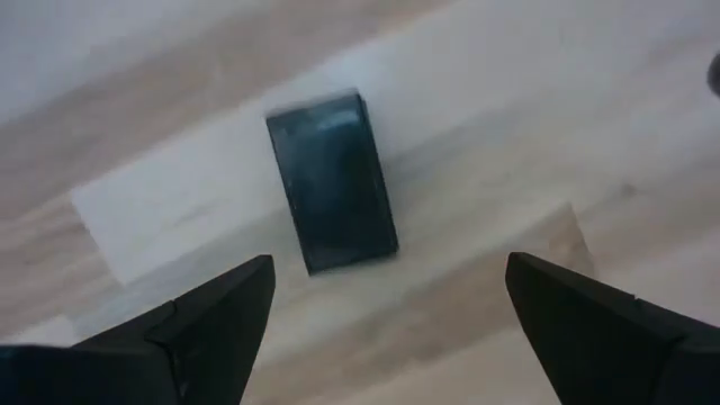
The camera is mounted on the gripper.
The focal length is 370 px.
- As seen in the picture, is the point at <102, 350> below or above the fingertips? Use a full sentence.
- The point at <102, 350> appears below the fingertips in the picture.
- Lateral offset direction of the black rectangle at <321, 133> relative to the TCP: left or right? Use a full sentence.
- The side of the gripper that the black rectangle at <321, 133> is on is the left.
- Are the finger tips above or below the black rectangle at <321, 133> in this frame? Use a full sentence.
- In the frame, the finger tips are below the black rectangle at <321, 133>.
